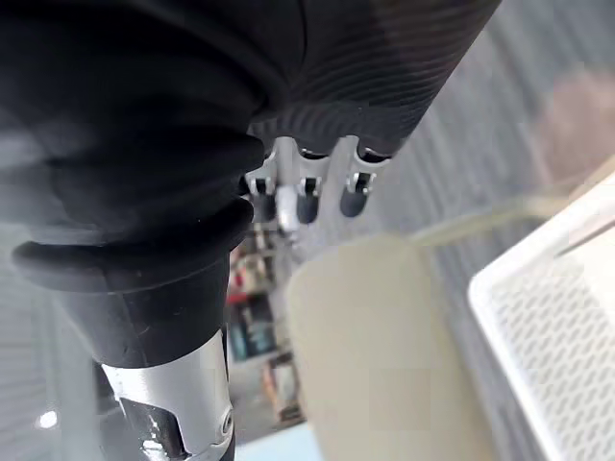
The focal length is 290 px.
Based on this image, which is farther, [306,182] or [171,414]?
[306,182]

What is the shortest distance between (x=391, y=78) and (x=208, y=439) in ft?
0.380

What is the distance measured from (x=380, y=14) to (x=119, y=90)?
60mm

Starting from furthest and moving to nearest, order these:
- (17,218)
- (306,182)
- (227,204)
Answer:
1. (306,182)
2. (227,204)
3. (17,218)

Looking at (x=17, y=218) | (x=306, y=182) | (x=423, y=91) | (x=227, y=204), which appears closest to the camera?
(x=17, y=218)

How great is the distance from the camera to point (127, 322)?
5.7cm

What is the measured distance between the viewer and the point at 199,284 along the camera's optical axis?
0.209 feet

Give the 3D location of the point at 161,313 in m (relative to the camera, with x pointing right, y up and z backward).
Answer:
(-0.028, -0.015, -0.060)

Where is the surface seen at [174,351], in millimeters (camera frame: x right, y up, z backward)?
(-29, -25, -67)

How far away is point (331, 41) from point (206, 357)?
0.271 ft

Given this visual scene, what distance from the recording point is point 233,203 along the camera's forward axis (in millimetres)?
71

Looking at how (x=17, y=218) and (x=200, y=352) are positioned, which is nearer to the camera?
(x=17, y=218)

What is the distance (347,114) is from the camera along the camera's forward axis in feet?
0.315

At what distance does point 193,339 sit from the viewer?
0.068m

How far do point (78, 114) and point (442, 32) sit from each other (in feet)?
0.276

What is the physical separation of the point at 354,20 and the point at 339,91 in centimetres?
1.8

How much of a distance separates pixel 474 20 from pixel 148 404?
0.119 metres

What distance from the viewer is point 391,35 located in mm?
73

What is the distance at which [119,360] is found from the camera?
62 millimetres

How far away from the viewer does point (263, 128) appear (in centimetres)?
9.7

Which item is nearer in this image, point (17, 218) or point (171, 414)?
point (17, 218)

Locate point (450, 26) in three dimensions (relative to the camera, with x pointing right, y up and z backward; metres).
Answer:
(0.038, 0.054, -0.072)

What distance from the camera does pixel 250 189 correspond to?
156mm
